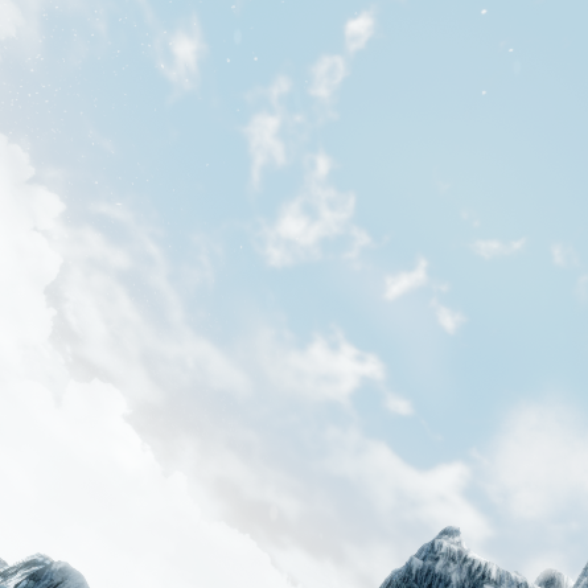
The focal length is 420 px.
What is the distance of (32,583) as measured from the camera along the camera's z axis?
25.6 ft

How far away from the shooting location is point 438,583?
19607mm

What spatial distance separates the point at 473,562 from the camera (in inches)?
834

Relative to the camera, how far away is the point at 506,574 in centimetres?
2063

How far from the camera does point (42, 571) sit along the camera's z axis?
812 centimetres

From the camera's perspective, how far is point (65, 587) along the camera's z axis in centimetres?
804

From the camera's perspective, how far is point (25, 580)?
7.69 meters

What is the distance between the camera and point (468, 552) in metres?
22.1

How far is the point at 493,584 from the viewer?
19.7 metres
